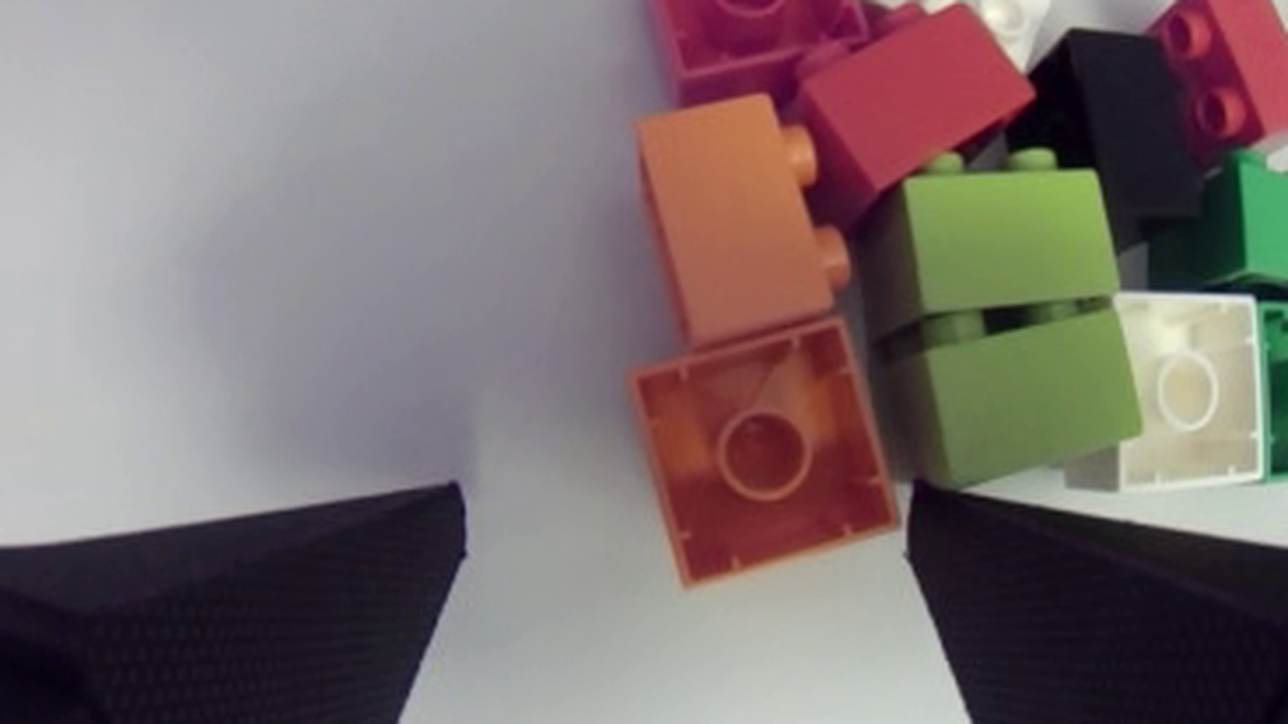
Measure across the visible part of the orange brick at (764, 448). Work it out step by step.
True span ≈ 3.1 cm
Edges: (656, 479), (868, 419)
Span in the image = √((868 − 656)² + (479 − 419)²) = 220 px
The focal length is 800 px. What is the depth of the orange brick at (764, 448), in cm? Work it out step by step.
Distance from the camera = focal length × true span ÷ span in the image = 800 × 3.1 ÷ 220 = 11.3 cm
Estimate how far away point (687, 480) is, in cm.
11.1
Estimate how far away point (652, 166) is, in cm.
10.5
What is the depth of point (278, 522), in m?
0.07
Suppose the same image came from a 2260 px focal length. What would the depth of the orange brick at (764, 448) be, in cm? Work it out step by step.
Distance from the camera = focal length × true span ÷ span in the image = 2260 × 3.1 ÷ 220 = 31.8 cm
